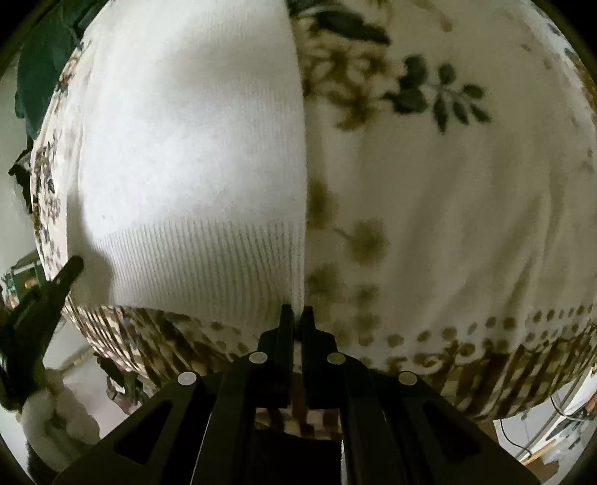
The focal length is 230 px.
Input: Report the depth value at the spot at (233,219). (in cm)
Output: 9.8
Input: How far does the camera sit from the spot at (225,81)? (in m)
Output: 0.078
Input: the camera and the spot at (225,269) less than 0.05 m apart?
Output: No.
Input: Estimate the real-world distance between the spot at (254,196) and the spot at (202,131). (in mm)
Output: 41
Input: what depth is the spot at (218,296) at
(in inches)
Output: 4.4
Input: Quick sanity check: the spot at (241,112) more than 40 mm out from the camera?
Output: Yes.
